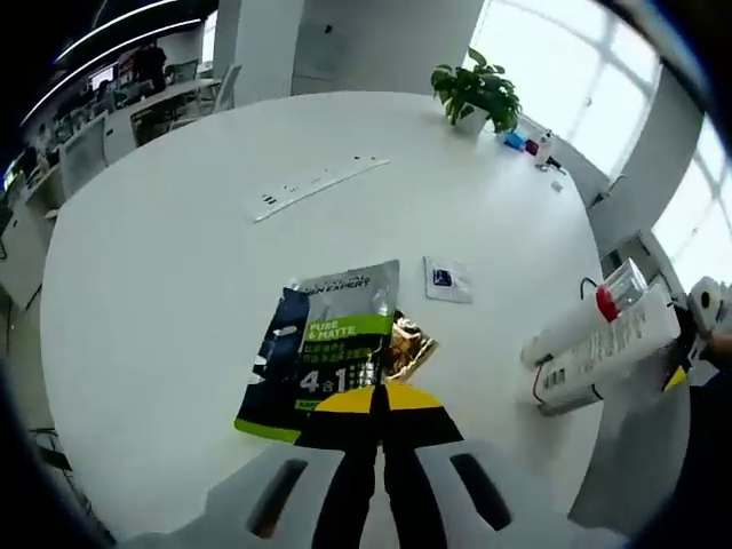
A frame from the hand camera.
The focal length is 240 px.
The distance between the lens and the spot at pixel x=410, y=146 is 52.4 centimetres.
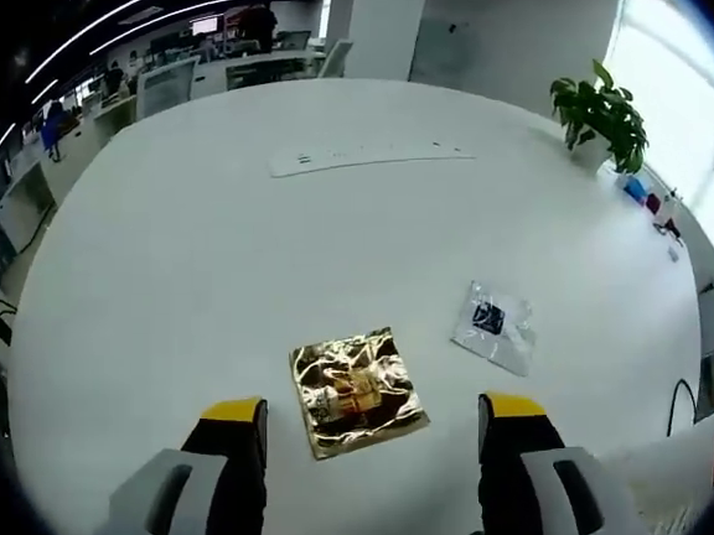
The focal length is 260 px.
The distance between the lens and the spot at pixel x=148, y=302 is 15.3 centimetres.
